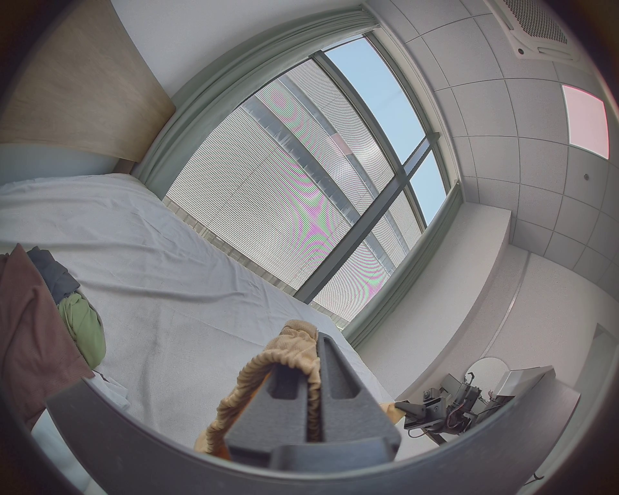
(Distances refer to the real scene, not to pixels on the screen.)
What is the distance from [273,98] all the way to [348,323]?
2210 mm

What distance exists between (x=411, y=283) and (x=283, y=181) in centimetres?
188.8

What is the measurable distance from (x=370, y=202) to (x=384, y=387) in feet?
6.46

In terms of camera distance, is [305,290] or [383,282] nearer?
[305,290]

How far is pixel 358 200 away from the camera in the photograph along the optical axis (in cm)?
150.5

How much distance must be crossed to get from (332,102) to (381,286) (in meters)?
1.92

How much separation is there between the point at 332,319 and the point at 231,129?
1902 millimetres

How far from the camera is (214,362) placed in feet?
1.08

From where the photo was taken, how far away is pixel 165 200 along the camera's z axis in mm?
847

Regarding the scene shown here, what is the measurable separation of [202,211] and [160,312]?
2.814 feet

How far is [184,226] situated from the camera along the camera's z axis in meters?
0.81

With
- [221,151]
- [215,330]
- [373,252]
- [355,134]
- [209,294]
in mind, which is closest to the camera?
[215,330]

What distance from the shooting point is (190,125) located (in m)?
0.68

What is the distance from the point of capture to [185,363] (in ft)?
0.88

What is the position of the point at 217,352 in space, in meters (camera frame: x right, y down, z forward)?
(-0.245, 0.276, 0.366)

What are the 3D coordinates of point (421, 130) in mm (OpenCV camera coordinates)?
(1440, -1508, 1602)

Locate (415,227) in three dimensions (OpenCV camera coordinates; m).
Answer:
(1.325, -0.266, 1.859)

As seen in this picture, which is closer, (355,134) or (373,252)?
(355,134)

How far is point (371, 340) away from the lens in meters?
1.83

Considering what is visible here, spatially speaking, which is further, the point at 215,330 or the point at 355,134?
the point at 355,134

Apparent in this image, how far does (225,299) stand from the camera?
59.9cm

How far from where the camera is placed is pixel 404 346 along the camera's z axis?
1.54m

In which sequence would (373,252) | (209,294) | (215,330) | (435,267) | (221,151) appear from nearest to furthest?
(215,330) < (209,294) < (221,151) < (373,252) < (435,267)
